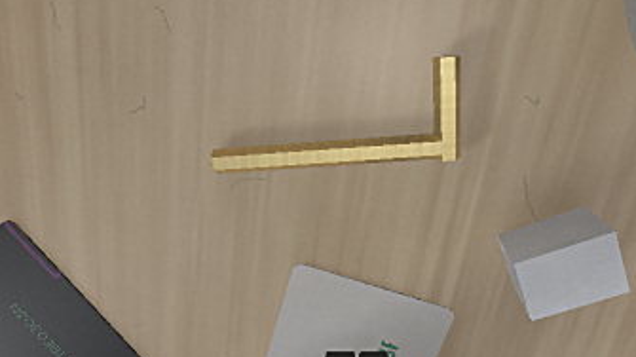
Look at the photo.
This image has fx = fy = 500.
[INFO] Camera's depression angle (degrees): 73°
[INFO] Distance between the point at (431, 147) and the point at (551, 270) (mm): 45 mm
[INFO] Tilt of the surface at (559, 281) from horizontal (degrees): 0°
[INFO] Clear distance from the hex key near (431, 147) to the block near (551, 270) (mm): 28 mm
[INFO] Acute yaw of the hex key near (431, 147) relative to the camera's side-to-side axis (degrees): 6°
